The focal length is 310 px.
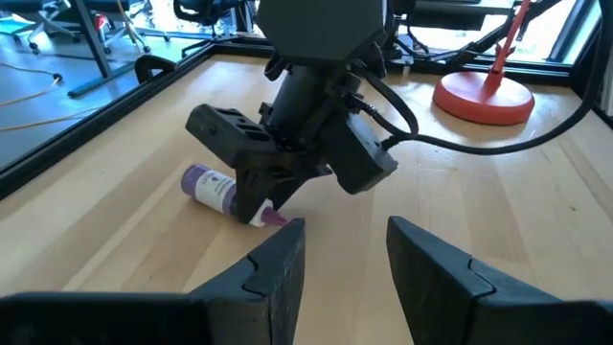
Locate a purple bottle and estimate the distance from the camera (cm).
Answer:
(219, 192), 29.4 cm

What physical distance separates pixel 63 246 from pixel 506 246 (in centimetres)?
40.5

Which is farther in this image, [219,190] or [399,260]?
[219,190]

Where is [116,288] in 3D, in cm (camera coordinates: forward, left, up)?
(24.7, 15.5, -9.1)

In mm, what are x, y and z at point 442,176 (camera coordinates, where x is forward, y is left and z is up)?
(366, -158, -1)

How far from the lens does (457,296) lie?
6.2 centimetres

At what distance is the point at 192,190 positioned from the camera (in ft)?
1.000

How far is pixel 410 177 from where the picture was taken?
1.192 feet

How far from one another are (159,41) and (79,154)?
3.559m

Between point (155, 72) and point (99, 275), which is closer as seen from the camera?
point (99, 275)

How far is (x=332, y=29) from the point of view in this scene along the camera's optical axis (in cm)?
16.5

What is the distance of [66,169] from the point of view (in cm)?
36.8

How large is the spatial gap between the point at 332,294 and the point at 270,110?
6.19 inches

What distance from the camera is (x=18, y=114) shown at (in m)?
2.192

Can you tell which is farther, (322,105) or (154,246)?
(154,246)

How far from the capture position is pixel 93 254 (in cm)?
27.2

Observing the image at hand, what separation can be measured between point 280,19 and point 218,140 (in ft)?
0.260

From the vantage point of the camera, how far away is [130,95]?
491 mm
